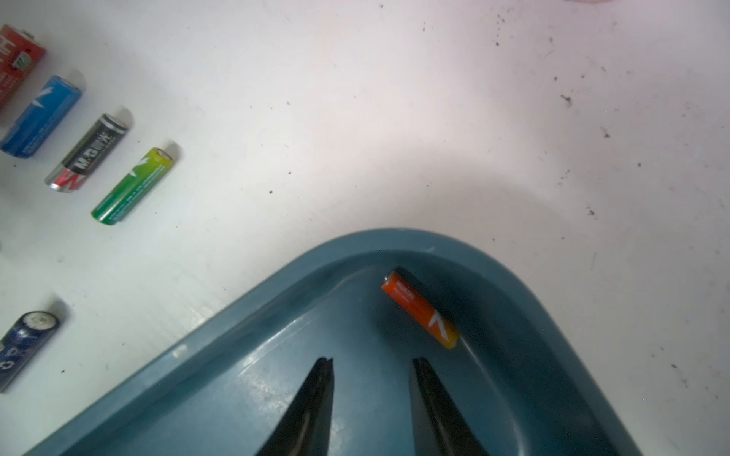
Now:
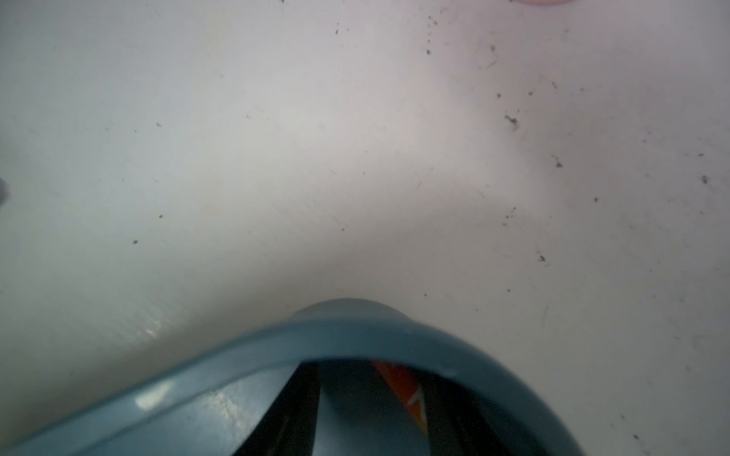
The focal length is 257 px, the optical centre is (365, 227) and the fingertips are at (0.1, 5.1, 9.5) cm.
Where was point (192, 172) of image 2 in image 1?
[312, 139]
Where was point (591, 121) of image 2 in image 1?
[636, 98]
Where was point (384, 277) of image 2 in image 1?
[460, 225]
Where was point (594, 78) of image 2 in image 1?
[639, 63]
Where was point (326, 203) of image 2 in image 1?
[414, 165]
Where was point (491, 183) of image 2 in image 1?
[549, 150]
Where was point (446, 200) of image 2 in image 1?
[511, 163]
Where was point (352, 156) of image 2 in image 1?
[435, 128]
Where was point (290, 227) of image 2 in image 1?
[386, 183]
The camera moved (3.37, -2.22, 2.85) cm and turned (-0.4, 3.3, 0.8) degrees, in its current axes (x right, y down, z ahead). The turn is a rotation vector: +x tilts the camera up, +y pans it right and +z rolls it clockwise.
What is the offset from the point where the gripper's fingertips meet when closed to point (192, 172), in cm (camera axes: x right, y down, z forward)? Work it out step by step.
Match in image 1: (312, 139)
Lens distortion: small
Corrected for the turn = (312, 139) rotated by (0.4, -3.3, -0.8) degrees = (295, 137)
Parallax in x = 295 - 192 = 103 px
Pixels from centre = 295 - 365 = -70 px
Depth = (focal length * move right - pixels from centre * move ahead) / parallax = (257 * 3.37 - (-70) * 2.85) / 103 = (866.09 - (-199.5)) / 103 = 1065.59 / 103 = 10.3 cm
Right of the camera = (x - centre x) * depth / focal length = (192 - 365) * 10.3 / 257 = -6.9 cm
Down from the camera = (y - centre y) * depth / focal length = (172 - 227) * 10.3 / 257 = -2.2 cm
From the fingertips = (right, down, depth) - fingertips = (-6.9, -2.2, 10.3) - (0.1, 5.1, 9.5) = (-7.0, -7.3, 0.8) cm
Would the fingertips close on that exact spot? no
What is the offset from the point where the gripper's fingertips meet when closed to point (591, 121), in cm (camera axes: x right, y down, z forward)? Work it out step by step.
Match in image 1: (636, 98)
Lens distortion: small, but non-square pixels can throw off triangulation
Estimated depth ~ 11.6 cm
Right of the camera ~ 10.3 cm
Down from the camera ~ -4.5 cm
From the fingertips = (right, down, depth) - fingertips = (10.3, -4.5, 11.6) - (0.1, 5.1, 9.5) = (10.2, -9.6, 2.1) cm
Would the fingertips close on that exact spot? no
